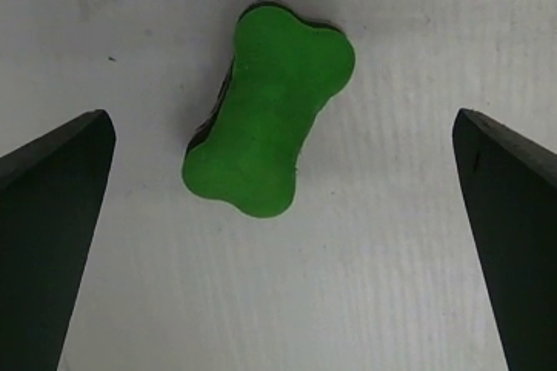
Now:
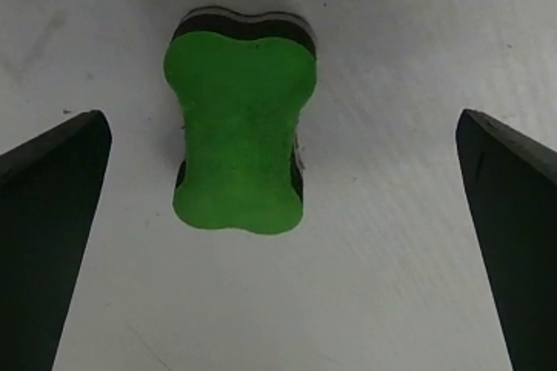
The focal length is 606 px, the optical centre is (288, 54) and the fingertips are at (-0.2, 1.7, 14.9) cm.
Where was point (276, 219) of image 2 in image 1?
[267, 201]
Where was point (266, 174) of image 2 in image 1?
[279, 153]
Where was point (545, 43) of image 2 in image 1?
[513, 109]
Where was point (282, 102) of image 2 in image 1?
[317, 87]
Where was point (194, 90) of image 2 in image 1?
[252, 55]
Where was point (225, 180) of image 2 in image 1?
[241, 150]
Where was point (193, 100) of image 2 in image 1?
[246, 65]
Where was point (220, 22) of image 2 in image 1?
[288, 10]
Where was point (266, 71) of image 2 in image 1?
[316, 56]
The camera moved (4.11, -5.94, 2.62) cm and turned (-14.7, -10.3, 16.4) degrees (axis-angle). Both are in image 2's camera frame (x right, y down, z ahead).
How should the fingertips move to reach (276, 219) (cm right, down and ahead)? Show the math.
Match in image 1: (267, 201)
Lens distortion: small
Corrected for the turn = (267, 201) rotated by (14.7, 10.3, -16.4) degrees = (395, 30)
Shift in y = 30 - 219 = -189 px
Pixels from centre = 30 - 54 = -24 px
Depth = (focal length * move down - pixels from centre * move ahead) / shift = (606 * (-5.94) - (-24) * 2.62) / (-189) = (-3599.64 - (-62.88)) / (-189) = -3536.76 / (-189) = 18.7 cm
Right of the camera = (x - centre x) * depth / focal length = (276 - 288) * 18.7 / 606 = -0.4 cm
Down from the camera = (y - centre y) * depth / focal length = (219 - 54) * 18.7 / 606 = 5.1 cm
From the fingertips = (right, down, depth) - fingertips = (-0.4, 5.1, 18.7) - (-0.2, 1.7, 14.9) = (-0.2, 3.4, 3.8) cm
Is that point where the fingertips would close? no
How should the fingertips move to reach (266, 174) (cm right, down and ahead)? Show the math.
Match in image 1: (279, 153)
Lens distortion: small
Corrected for the turn = (279, 153) rotated by (14.7, 10.3, -16.4) degrees = (394, -19)
Shift in y = -19 - 174 = -193 px
Pixels from centre = -19 - 54 = -73 px
Depth = (focal length * move down - pixels from centre * move ahead) / shift = (606 * (-5.94) - (-73) * 2.62) / (-193) = (-3599.64 - (-191.26)) / (-193) = -3408.38 / (-193) = 17.7 cm
Right of the camera = (x - centre x) * depth / focal length = (266 - 288) * 17.7 / 606 = -0.6 cm
Down from the camera = (y - centre y) * depth / focal length = (174 - 54) * 17.7 / 606 = 3.5 cm
From the fingertips = (right, down, depth) - fingertips = (-0.6, 3.5, 17.7) - (-0.2, 1.7, 14.9) = (-0.4, 1.8, 2.8) cm
Is that point where the fingertips would close? no
